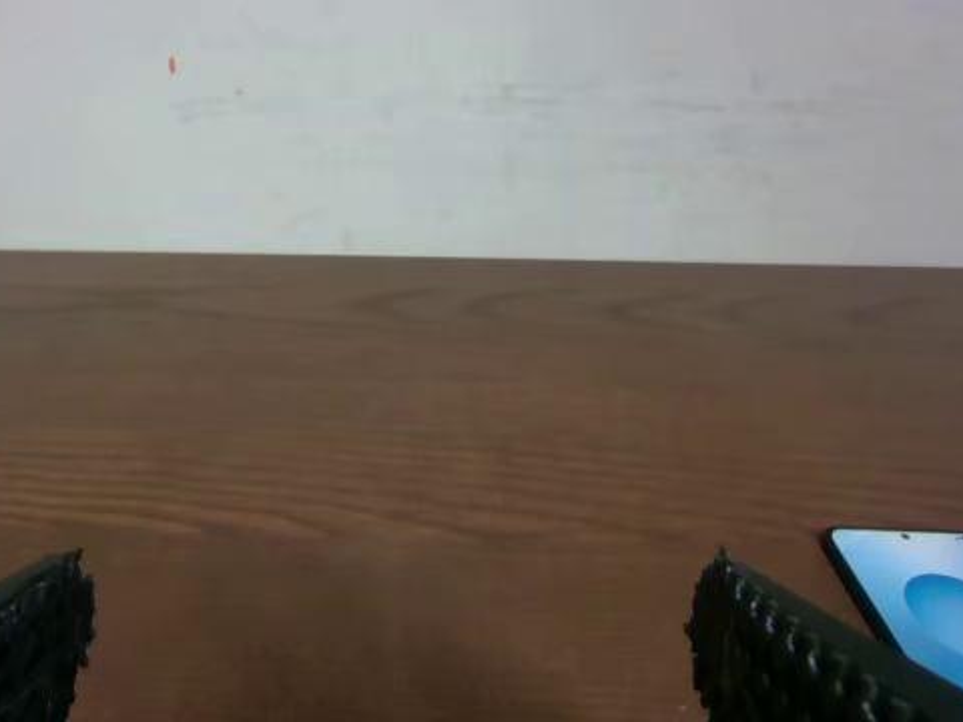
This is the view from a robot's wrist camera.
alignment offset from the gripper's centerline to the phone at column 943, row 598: 24.1 centimetres to the right and 14.7 centimetres down
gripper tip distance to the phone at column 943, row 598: 31.5 centimetres
